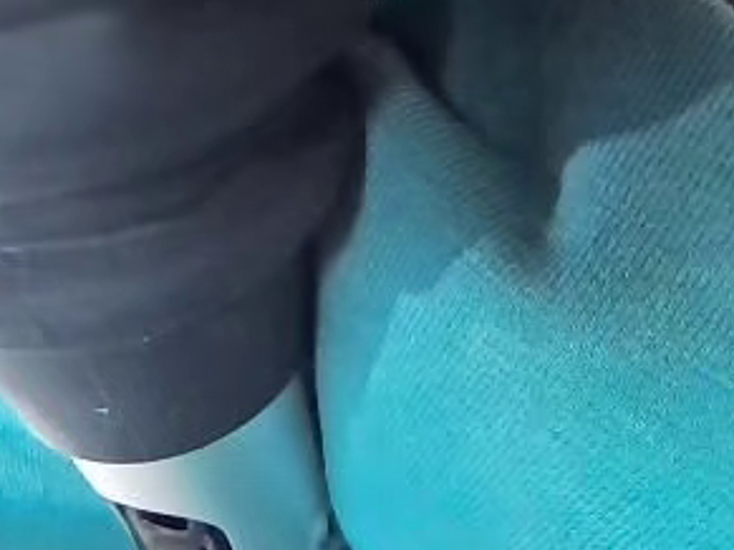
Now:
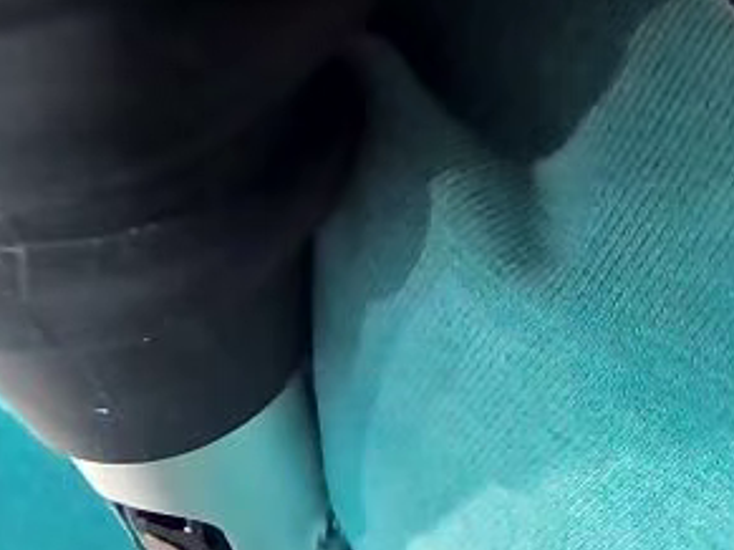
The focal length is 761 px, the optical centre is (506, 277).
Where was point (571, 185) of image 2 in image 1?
moved
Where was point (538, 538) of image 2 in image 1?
moved
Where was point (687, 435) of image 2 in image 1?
moved
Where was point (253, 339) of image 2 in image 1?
on the gripper
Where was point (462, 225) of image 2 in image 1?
moved
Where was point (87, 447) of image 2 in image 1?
on the gripper
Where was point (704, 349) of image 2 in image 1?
moved
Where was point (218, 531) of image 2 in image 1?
on the gripper
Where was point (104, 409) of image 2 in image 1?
on the gripper
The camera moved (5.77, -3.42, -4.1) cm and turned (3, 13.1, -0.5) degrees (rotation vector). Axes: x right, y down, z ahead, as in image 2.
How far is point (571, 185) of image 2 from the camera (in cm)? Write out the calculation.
In image 1: it moved, so can't triangulate
Estimated depth ≈ 6.1 cm
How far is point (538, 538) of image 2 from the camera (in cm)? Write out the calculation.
In image 1: it moved, so can't triangulate
Estimated depth ≈ 6.7 cm
